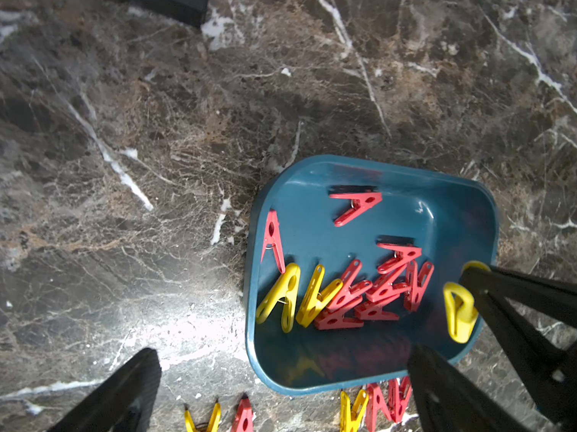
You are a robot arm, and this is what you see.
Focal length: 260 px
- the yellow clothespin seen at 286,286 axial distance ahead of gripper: 11.5 centimeters
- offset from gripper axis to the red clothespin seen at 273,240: 0.7 centimeters left, 3.3 centimeters down
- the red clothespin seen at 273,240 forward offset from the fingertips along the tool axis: 12.7 centimeters
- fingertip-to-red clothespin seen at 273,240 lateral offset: 0.7 centimeters left
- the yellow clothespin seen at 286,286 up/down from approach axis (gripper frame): 7.1 centimeters down
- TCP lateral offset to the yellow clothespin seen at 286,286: 0.5 centimeters right
